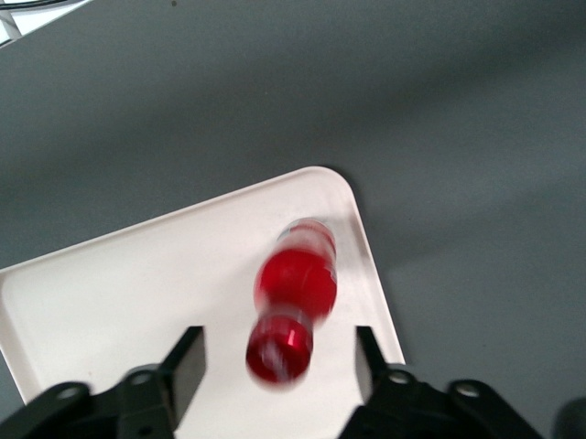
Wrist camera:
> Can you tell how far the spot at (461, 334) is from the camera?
Around 324mm.
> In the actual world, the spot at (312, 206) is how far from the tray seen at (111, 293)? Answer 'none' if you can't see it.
Around 213mm.
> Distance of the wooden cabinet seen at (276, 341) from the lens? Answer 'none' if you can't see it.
none
